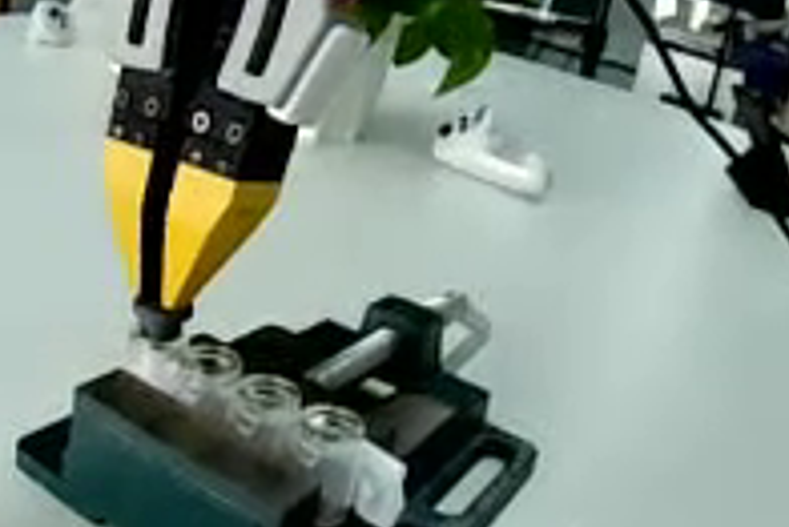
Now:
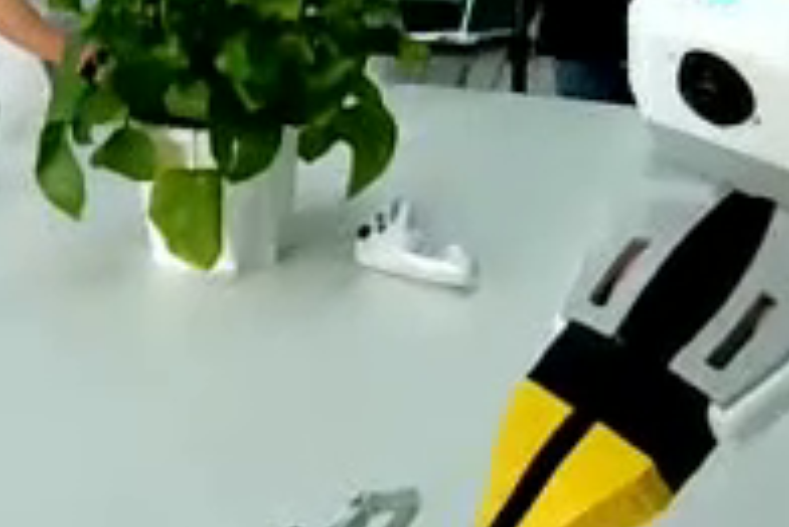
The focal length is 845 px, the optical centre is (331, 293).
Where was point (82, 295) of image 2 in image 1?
hidden
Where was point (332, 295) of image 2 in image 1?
[406, 176]
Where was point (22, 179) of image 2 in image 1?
[104, 38]
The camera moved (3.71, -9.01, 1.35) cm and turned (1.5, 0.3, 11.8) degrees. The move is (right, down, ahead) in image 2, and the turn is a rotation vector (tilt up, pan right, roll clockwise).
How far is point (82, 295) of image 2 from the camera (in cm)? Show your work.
In image 1: hidden, so can't triangulate
Depth ≈ 67.3 cm
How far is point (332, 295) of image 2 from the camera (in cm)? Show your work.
In image 1: (406, 176)
Lens distortion: small
With the camera's turn undone = (406, 176) rotated by (-1.5, -0.3, -11.8) degrees = (378, 186)
Disparity in y = 186 - 295 = -109 px
Pixels from centre = 186 - 293 = -107 px
Depth = (focal length · move down - pixels from centre · move ahead) / disparity = (845 · (-9.01) - (-107) · 1.35) / (-109) = (-7613.45 - (-144.45)) / (-109) = -7469 / (-109) = 68.5 cm
